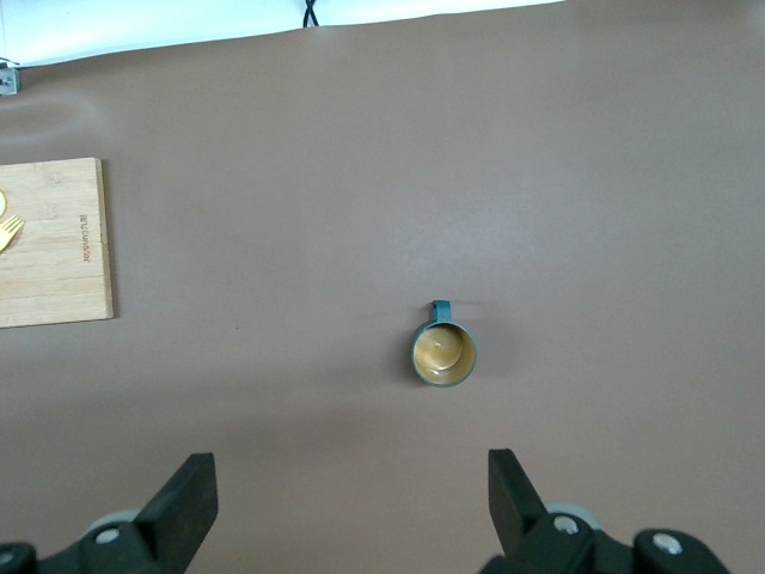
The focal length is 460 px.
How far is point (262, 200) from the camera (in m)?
0.677
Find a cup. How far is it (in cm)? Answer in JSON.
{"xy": [445, 353], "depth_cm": 65.5}
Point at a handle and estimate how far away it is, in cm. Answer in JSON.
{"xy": [442, 307], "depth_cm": 64.2}
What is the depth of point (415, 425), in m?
0.670
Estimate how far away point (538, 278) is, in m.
0.664
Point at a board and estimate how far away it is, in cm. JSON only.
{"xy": [54, 263], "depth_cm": 66.9}
